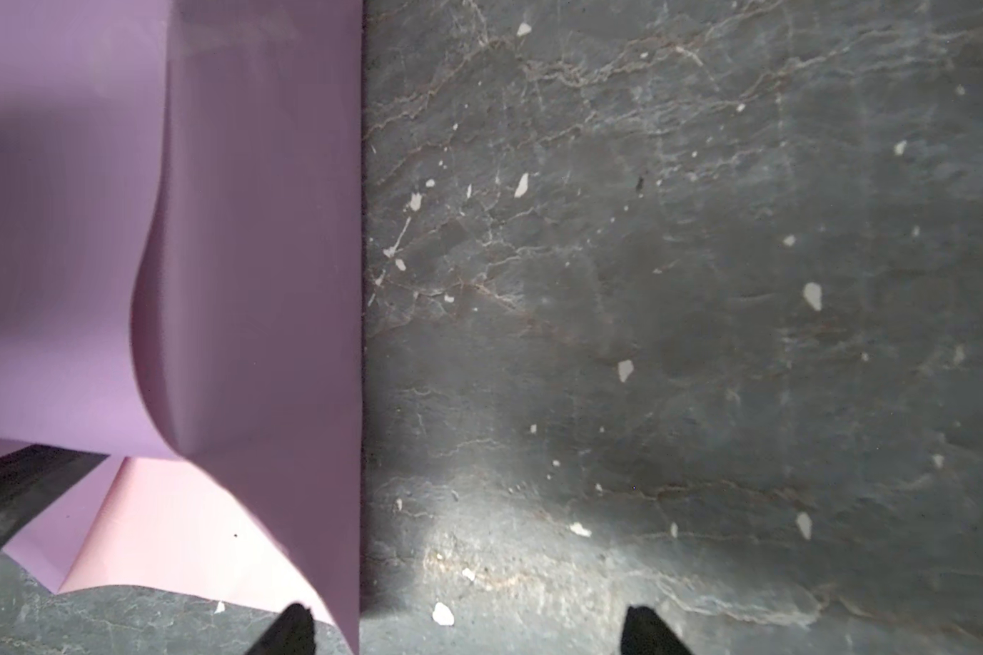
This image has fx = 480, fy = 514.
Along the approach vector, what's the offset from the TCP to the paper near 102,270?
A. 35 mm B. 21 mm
A
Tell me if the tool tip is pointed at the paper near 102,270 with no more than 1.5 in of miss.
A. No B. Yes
A
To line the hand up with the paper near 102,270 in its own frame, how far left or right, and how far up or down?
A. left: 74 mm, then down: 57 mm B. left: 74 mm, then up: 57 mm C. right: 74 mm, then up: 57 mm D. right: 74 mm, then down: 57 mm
B
